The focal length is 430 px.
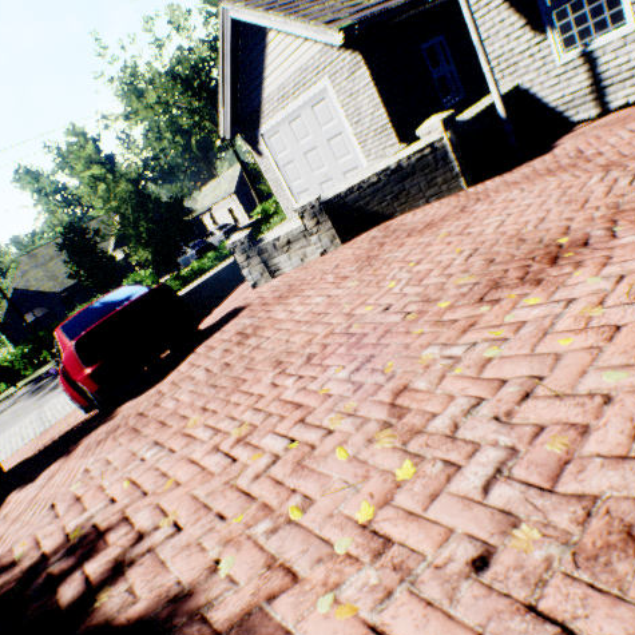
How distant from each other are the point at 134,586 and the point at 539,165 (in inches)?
264

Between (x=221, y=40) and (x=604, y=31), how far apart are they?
8.30 m

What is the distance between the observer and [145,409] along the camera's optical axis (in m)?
4.79

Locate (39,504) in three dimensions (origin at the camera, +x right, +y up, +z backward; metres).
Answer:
(-2.76, -1.85, -4.10)

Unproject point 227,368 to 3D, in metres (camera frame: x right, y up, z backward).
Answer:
(-0.99, -0.55, -4.62)

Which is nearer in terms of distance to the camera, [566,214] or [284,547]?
[284,547]

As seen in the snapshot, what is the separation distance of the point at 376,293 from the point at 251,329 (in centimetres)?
182

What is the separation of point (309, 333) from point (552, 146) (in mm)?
5273

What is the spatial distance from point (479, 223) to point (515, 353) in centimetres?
270

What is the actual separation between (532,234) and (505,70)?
522 centimetres

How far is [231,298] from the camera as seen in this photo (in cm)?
1039

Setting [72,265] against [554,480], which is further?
[72,265]

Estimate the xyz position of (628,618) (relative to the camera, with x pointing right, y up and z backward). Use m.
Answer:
(0.87, -0.85, -1.28)

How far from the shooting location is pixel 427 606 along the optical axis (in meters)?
1.56

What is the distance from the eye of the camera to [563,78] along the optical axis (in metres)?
7.12

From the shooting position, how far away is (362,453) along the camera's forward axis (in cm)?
240

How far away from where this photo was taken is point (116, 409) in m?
6.05

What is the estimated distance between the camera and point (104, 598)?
237 centimetres

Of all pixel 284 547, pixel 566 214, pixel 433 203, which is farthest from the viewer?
pixel 433 203

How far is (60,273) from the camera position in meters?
36.2

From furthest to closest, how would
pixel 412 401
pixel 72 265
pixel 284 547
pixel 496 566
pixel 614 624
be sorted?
1. pixel 72 265
2. pixel 412 401
3. pixel 284 547
4. pixel 496 566
5. pixel 614 624

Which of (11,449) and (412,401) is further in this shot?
(11,449)

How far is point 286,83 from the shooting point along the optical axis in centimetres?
1086
